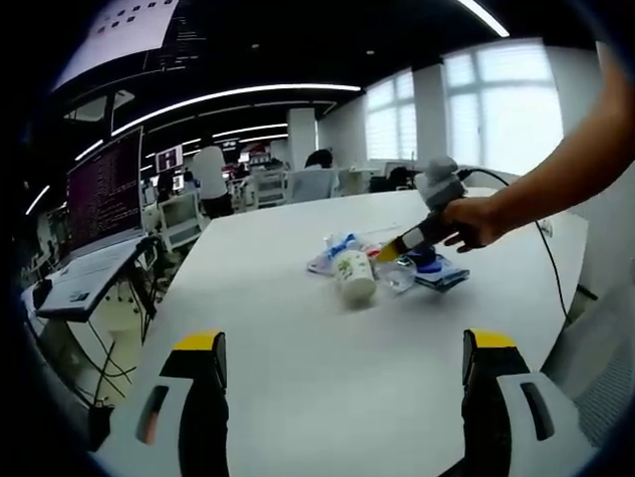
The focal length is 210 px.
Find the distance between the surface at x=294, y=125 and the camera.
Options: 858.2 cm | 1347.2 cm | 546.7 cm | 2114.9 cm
546.7 cm
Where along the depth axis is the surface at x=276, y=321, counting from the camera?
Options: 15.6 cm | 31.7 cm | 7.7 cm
31.7 cm
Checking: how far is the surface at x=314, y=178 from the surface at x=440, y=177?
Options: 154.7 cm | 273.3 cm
154.7 cm
